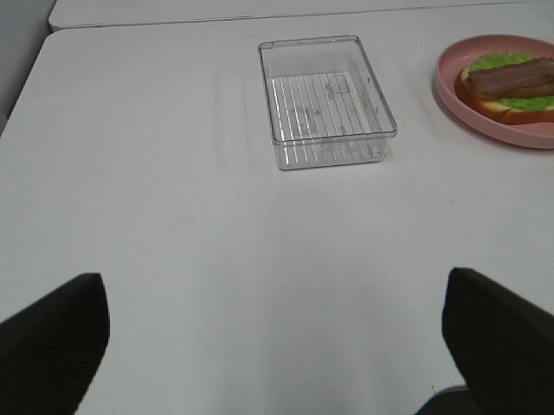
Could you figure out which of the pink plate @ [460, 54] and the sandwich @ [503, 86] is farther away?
the pink plate

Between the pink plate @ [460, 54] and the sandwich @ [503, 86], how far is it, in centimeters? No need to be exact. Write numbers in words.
eleven centimetres

